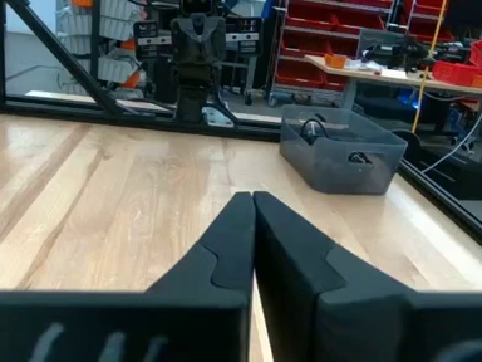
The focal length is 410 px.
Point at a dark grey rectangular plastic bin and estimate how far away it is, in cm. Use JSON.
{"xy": [347, 165], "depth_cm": 55.9}
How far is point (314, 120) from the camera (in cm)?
68.8
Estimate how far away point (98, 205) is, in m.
0.465
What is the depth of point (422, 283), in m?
0.399
